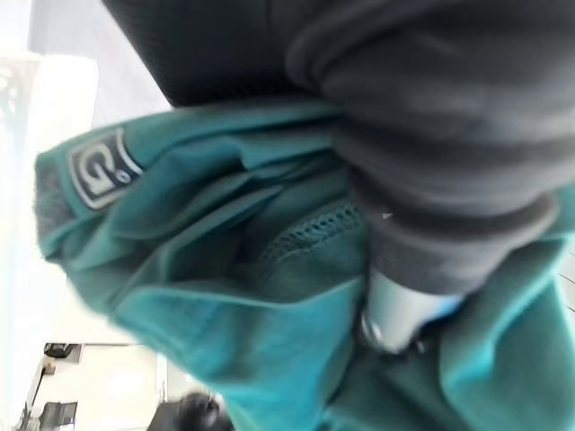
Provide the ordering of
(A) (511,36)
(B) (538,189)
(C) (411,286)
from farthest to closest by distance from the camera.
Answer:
1. (C) (411,286)
2. (B) (538,189)
3. (A) (511,36)

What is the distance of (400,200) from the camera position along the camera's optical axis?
82mm

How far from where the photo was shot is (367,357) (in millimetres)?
115

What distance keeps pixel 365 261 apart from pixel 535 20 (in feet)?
0.237

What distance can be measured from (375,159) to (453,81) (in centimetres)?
2.4

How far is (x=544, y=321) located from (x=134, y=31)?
6.09 inches

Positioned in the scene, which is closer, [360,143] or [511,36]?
[511,36]

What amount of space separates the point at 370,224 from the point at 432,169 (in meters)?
0.025

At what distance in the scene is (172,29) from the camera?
7.8 centimetres

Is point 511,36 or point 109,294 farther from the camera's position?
point 109,294

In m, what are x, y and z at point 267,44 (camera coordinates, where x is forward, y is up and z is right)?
(0.081, 0.053, -0.008)

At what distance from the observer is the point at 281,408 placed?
10.6 cm

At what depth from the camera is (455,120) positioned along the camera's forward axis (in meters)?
0.065

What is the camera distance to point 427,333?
0.108 m

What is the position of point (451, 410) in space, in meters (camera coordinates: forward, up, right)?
(0.106, -0.068, 0.059)

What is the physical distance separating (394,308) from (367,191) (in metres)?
0.044

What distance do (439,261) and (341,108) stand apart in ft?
0.186

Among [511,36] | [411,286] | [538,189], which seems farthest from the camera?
[411,286]

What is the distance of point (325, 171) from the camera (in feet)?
0.300

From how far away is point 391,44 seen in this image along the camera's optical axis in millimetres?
62

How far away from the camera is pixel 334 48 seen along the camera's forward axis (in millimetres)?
68

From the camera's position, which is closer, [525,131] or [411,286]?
[525,131]

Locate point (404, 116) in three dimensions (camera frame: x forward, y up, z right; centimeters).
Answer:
(6.9, 2.8, 2.7)
